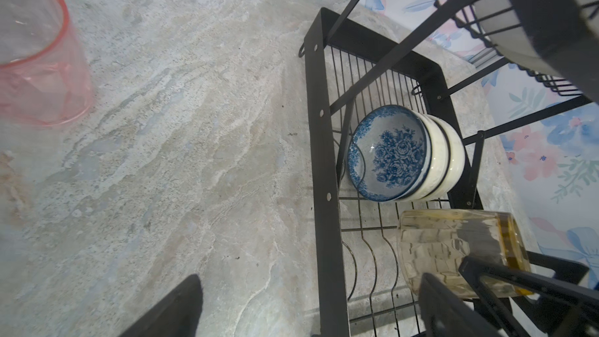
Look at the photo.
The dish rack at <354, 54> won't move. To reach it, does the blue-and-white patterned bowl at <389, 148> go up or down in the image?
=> up
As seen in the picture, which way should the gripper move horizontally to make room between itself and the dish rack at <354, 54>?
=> left
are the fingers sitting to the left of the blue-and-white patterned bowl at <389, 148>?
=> yes
